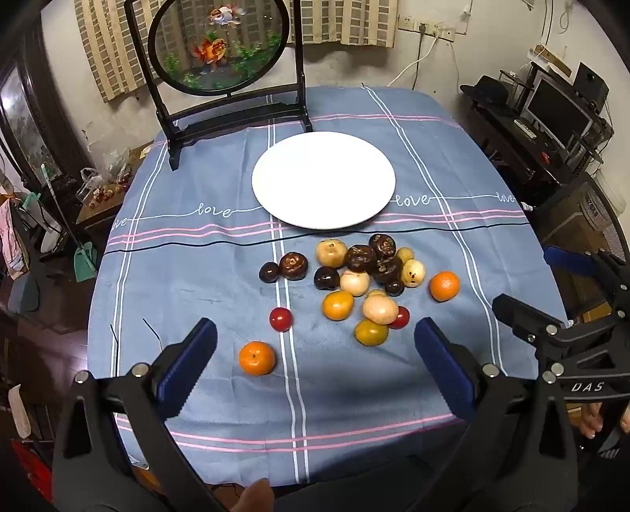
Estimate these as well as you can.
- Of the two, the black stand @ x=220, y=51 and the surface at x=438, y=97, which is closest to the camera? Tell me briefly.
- The black stand @ x=220, y=51 is in front.
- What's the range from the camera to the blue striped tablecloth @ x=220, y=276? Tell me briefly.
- The depth is 35.0 cm.
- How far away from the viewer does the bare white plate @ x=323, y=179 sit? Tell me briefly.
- Its depth is about 44.3 cm.
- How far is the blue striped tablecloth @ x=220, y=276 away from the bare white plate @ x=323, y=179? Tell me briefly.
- It comes to 25.4 cm.
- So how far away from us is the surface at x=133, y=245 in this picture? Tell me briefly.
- Maybe 37.5 cm.
